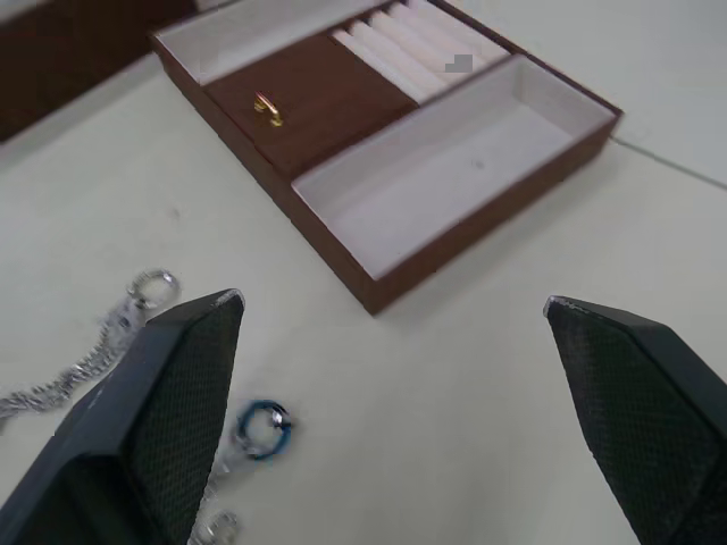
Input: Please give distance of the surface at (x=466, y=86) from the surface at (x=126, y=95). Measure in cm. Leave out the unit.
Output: 20.5
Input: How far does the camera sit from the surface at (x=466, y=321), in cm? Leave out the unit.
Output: 18.7
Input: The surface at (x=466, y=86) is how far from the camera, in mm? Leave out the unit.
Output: 223
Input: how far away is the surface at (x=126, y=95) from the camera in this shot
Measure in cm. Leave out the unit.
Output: 27.1
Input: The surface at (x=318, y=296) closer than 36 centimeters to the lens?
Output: Yes.
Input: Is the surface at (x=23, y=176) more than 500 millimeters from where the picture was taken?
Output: No.
